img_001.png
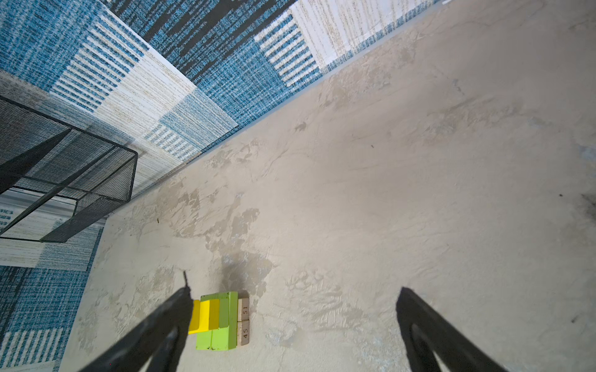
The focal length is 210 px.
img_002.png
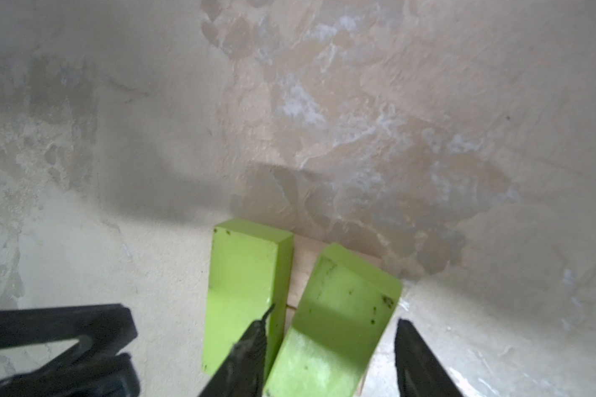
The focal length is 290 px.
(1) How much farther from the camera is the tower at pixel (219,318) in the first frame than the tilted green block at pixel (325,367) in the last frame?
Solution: 15.4 centimetres
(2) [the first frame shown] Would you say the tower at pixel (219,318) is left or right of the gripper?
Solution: Left
